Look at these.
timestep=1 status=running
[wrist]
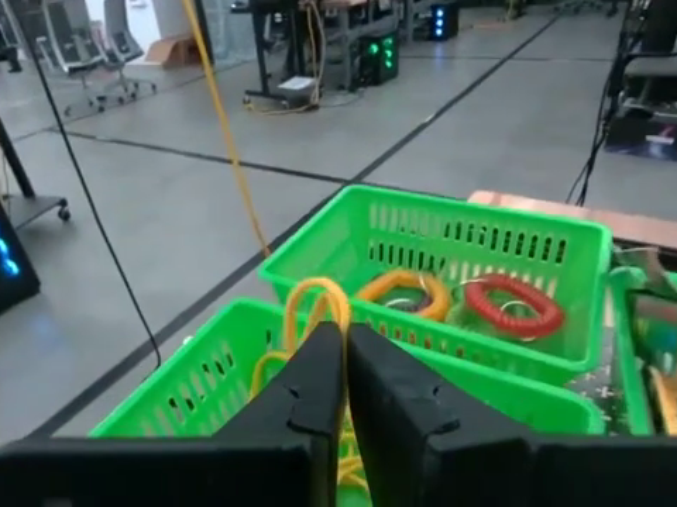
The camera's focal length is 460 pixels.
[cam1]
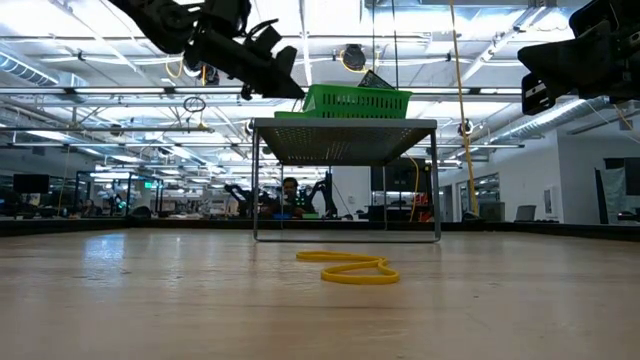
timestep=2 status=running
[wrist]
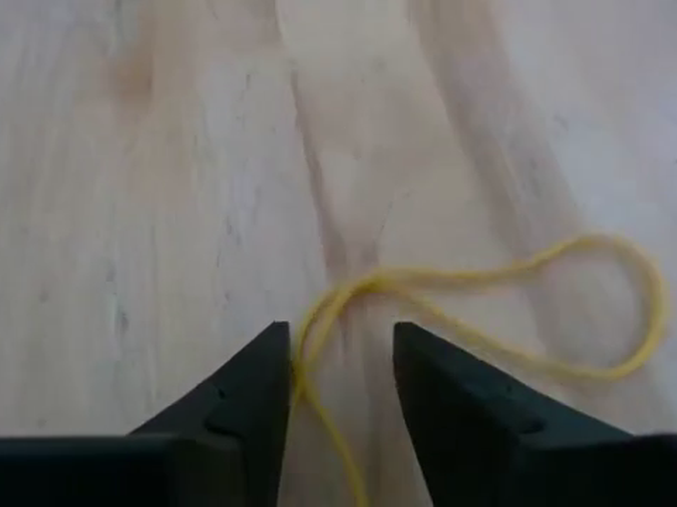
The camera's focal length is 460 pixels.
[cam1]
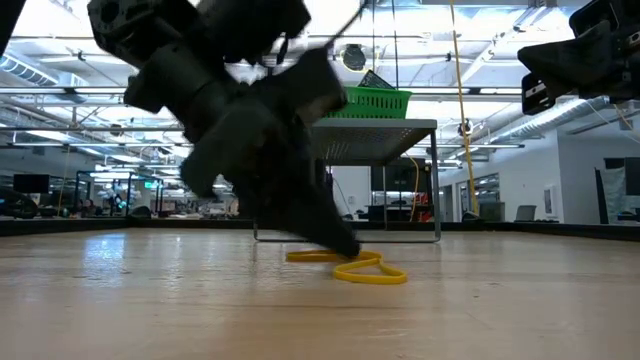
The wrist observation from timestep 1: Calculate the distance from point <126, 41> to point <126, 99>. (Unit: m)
0.67 metres

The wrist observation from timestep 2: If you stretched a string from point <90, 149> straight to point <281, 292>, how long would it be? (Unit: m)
0.08 metres

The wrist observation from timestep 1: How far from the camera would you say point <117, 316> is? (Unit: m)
1.84 metres

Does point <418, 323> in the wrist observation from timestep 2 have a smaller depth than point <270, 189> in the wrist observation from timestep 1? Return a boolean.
true

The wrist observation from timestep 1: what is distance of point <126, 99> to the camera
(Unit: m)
4.74 metres

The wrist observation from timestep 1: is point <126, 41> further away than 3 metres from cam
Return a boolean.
true

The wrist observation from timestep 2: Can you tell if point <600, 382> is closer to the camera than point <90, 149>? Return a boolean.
true

